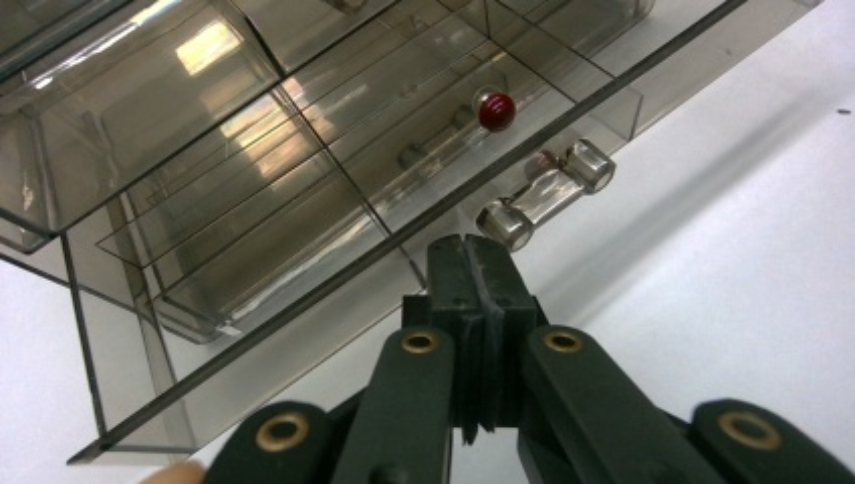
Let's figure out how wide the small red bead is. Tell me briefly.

Probably around 15mm.

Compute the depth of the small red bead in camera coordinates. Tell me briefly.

176mm from the camera.

